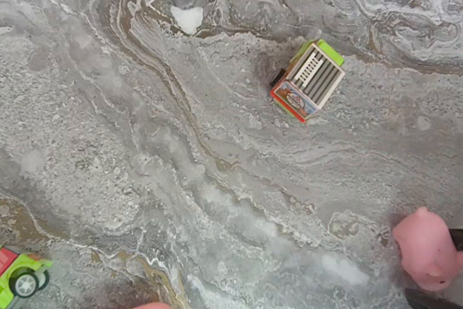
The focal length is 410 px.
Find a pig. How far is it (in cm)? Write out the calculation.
Pixel: (432, 261)
Endpoints: (405, 270), (448, 231)
Apparent size = sqrt((448 - 405)^2 + (270 - 231)^2) = 58 px
Real size: about 3.4 cm
Distance from the camera = focal length * real size / apparent size = 410 * 3.4 / 58 = 24.0 cm
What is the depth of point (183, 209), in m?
0.244
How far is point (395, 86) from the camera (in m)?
0.289
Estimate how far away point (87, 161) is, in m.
0.237
